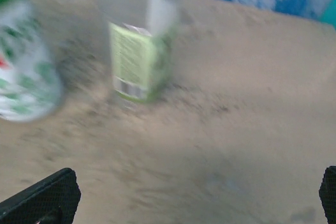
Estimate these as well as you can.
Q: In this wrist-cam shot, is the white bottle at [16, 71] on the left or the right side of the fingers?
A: From what I can see, left.
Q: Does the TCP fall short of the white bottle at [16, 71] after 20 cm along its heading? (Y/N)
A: N
